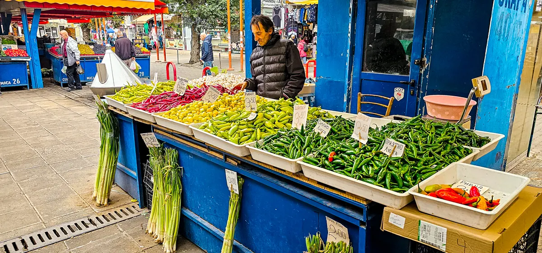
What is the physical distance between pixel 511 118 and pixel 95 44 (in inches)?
564

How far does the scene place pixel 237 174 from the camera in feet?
9.69

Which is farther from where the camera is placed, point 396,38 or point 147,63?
point 147,63

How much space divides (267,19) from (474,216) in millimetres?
3396

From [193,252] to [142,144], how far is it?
4.99 ft

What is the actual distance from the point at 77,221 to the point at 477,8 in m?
5.38

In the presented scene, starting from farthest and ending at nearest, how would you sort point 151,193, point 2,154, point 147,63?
point 147,63 → point 2,154 → point 151,193

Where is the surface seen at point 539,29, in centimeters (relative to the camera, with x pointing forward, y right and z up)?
(527, 392, 141)

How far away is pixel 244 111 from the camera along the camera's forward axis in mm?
3441

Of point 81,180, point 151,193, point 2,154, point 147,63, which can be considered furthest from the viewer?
point 147,63

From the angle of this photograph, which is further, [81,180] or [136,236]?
[81,180]

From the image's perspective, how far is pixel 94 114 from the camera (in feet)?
31.3

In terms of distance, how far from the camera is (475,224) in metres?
1.69

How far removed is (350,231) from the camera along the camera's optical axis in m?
2.17

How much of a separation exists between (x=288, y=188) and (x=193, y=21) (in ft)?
62.8

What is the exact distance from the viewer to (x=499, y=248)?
5.29 feet

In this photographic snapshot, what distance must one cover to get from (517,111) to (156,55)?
2811 cm

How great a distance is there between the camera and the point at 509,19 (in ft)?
14.6

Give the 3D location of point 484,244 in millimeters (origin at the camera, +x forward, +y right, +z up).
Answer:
(1596, 945, -520)

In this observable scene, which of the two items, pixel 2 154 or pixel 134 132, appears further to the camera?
pixel 2 154

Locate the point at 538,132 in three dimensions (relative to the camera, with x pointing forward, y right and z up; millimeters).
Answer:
(8055, 5961, -136)

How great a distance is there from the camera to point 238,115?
3283mm

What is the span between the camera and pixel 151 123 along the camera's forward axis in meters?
3.91
